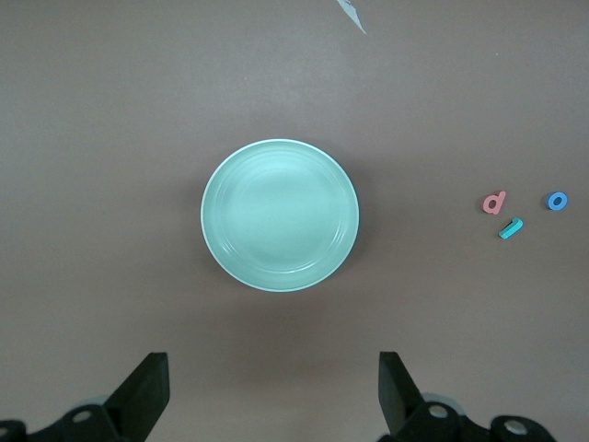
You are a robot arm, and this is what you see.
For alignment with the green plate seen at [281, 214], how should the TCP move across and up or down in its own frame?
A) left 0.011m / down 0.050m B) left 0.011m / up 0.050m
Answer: B
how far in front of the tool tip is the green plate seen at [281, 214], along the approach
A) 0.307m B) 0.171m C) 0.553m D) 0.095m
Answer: A
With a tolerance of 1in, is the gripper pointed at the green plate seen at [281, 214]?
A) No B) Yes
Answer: A
